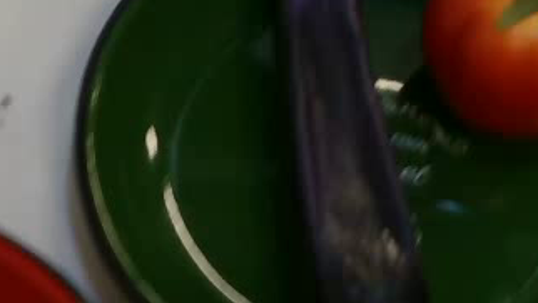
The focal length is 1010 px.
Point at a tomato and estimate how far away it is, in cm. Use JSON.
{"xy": [528, 32], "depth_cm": 35.1}
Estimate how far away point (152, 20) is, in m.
0.408
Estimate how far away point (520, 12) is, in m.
0.353
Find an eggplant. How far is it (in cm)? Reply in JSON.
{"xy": [361, 238], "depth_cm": 33.7}
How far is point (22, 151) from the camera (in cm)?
41.3
